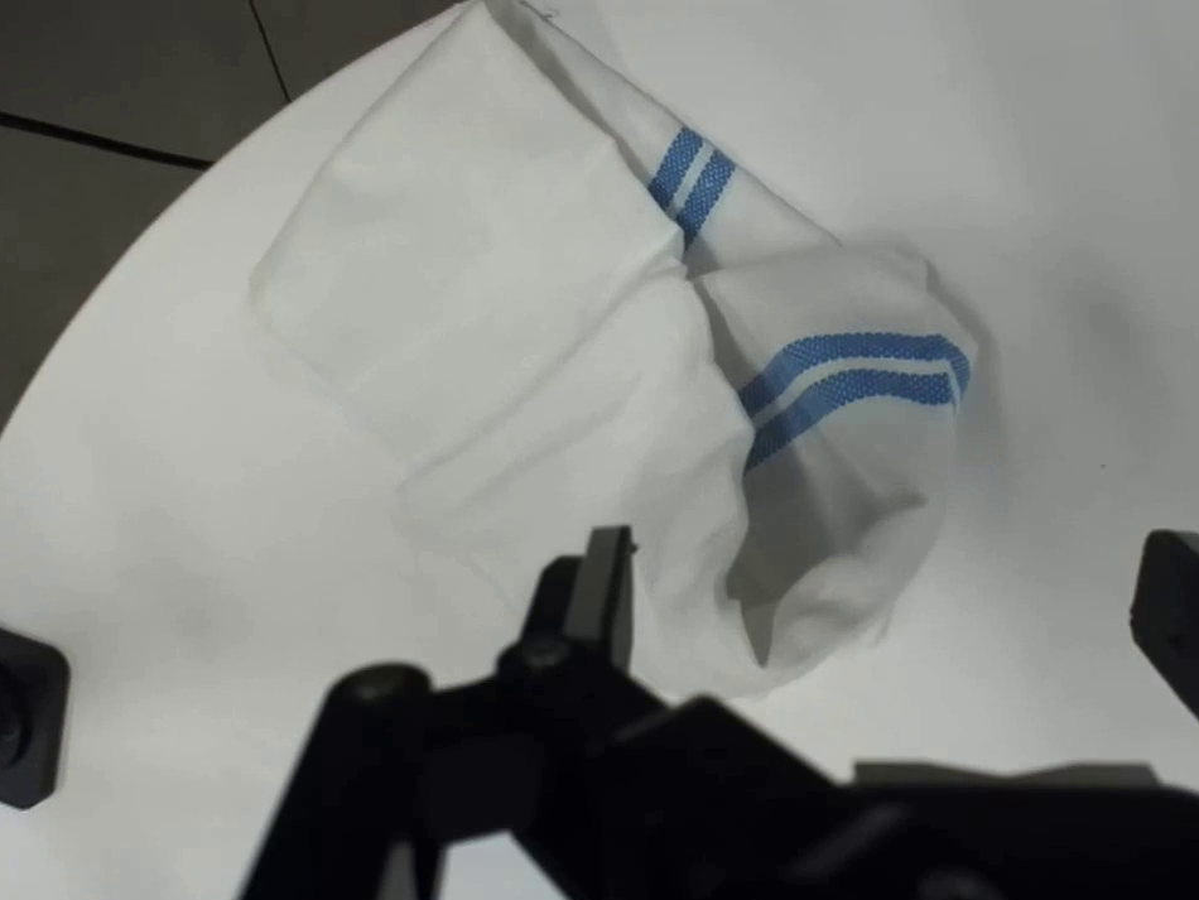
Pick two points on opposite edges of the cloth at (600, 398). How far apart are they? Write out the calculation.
Physical size: about 18.2 cm
Edges: (487, 574), (747, 172)
Apparent size = sqrt((747 - 487)^2 + (574 - 172)^2) = 479 px
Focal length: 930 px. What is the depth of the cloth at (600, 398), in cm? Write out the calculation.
Distance from the camera = focal length * physical size / apparent size = 930 * 18.2 / 479 = 35.3 cm
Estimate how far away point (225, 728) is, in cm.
40.6
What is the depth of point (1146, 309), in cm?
30.1
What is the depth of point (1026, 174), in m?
0.302
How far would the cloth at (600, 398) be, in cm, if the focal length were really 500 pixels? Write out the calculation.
Distance from the camera = focal length * physical size / apparent size = 500 * 18.2 / 479 = 19.0 cm
